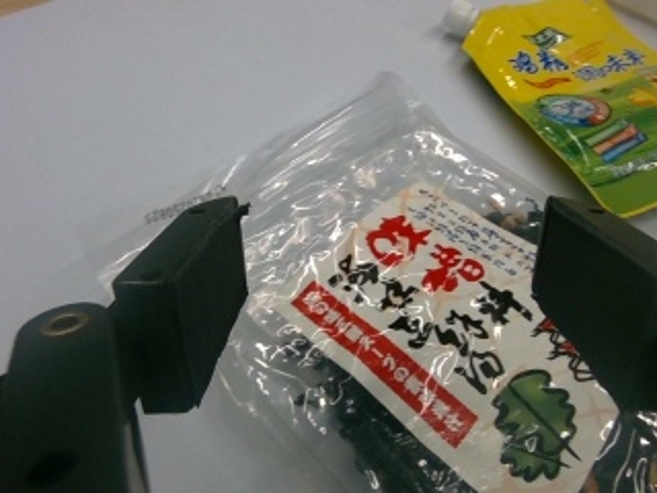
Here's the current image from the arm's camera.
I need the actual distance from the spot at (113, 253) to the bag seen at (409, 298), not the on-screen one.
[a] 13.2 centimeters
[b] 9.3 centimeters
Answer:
a
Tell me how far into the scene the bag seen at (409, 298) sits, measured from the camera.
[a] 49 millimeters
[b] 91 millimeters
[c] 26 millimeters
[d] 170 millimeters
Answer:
d
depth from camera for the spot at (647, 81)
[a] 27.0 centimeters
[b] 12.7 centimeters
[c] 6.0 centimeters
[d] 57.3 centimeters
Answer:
a
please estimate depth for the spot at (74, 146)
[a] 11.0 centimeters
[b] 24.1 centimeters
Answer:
b
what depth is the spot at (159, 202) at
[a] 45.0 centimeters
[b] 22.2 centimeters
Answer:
b
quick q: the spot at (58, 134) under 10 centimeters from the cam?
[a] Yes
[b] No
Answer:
b
